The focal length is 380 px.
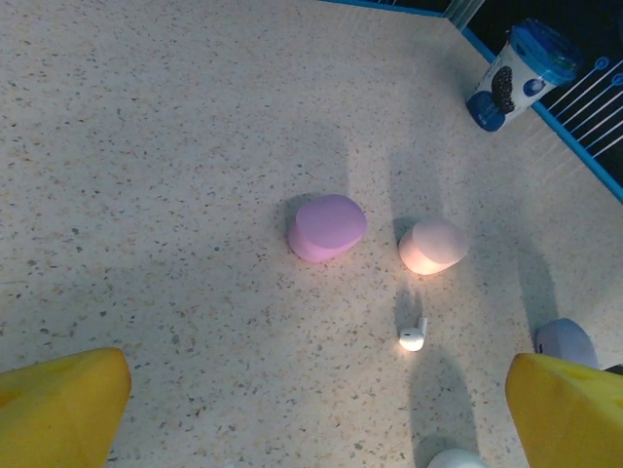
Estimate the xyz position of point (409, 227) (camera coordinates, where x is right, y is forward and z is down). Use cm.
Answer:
(8.5, 33.1, -0.5)

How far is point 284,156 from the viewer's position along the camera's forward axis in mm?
315

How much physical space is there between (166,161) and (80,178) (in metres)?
0.056

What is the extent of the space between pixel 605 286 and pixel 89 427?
1.644 feet

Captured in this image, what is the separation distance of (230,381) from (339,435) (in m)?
0.069

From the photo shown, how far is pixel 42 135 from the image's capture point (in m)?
0.236

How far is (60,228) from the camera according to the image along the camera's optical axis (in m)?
0.210

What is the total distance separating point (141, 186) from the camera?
0.245 m

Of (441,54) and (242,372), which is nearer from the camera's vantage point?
(242,372)

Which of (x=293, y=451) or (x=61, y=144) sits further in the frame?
(x=61, y=144)

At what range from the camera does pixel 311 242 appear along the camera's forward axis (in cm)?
24.6

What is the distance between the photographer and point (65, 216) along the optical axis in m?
0.215

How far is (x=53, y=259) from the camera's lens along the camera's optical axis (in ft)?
0.656

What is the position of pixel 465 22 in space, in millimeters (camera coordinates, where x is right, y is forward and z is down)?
(297, 721, -404)

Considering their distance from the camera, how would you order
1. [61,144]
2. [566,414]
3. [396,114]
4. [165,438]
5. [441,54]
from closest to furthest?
[566,414]
[165,438]
[61,144]
[396,114]
[441,54]

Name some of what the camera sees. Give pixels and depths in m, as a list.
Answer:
- purple case [326,226]: 0.257 m
- pinkish case [433,246]: 0.291 m
- table [146,146]: 0.263 m

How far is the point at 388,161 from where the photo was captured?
37.0 centimetres

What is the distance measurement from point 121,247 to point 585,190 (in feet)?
1.927
